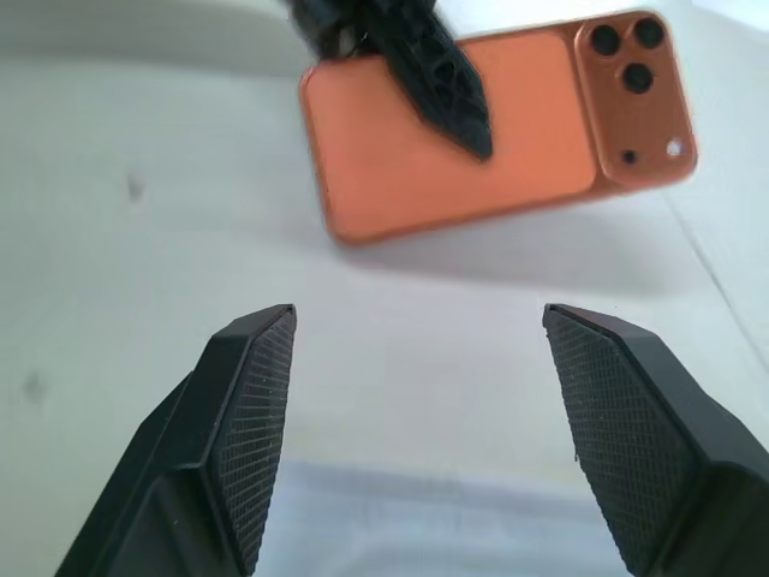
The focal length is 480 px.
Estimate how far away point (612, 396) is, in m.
0.07
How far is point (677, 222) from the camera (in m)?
0.29
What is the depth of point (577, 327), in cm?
8.8
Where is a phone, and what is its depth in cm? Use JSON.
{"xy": [591, 123], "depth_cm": 17.5}
